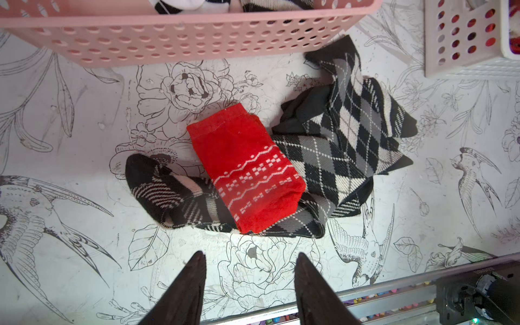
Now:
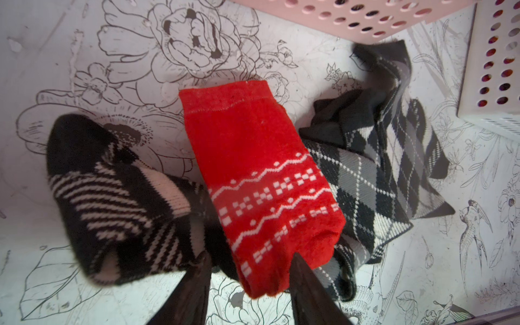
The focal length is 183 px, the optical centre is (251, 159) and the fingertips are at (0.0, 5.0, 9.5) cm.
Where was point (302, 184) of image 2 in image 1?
[272, 165]
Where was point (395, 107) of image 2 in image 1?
[343, 93]
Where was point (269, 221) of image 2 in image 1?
[249, 191]
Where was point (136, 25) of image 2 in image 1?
[155, 94]
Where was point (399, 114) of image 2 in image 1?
[353, 95]
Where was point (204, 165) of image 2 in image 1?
[207, 166]
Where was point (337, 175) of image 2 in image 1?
[301, 154]
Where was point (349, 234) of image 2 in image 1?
[317, 193]
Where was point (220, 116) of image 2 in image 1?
[212, 135]
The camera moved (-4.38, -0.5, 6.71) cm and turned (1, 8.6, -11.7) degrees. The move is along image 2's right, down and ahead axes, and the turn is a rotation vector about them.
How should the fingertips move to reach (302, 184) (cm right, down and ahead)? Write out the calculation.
Same point in image 1: (272, 165)
Lens distortion: small
With the camera's turn undone = (272, 165) rotated by (-1, -8.6, 11.7) degrees = (243, 169)
Shift in x = 243 − 302 = -59 px
Pixels from centre = 243 − 251 = -8 px
Depth = (focal length × move right − pixels from centre × move ahead) / shift = (183 × (-4.38) − (-8) × 6.71) / (-59) = (-801.54 − (-53.68)) / (-59) = -747.86 / (-59) = 12.7 cm
Right of the camera = (x − centre x) × depth / focal length = (302 − 251) × 12.7 / 183 = 3.5 cm
Down from the camera = (y − centre y) × depth / focal length = (184 − 159) × 12.7 / 183 = 1.7 cm
From the fingertips = (right, down, depth) − fingertips = (3.5, 1.7, 12.7) − (0.0, 5.0, 9.5) = (3.5, -3.3, 3.2) cm
Between the fingers? no
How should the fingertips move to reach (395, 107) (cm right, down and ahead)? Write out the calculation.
Same point in image 1: (343, 93)
Lens distortion: small
With the camera's turn undone = (343, 93) rotated by (-1, -8.6, 11.7) degrees = (321, 117)
Shift in x = 321 − 395 = -74 px
Pixels from centre = 321 − 251 = 70 px
Depth = (focal length × move right − pixels from centre × move ahead) / shift = (183 × (-4.38) − 70 × 6.71) / (-74) = (-801.54 − 469.7) / (-74) = -1271.24 / (-74) = 17.2 cm
Right of the camera ≈ 13.7 cm
Down from the camera ≈ -4.6 cm
From the fingertips = (right, down, depth) − fingertips = (13.7, -4.6, 17.2) − (0.0, 5.0, 9.5) = (13.7, -9.6, 7.7) cm
Between the fingers? no
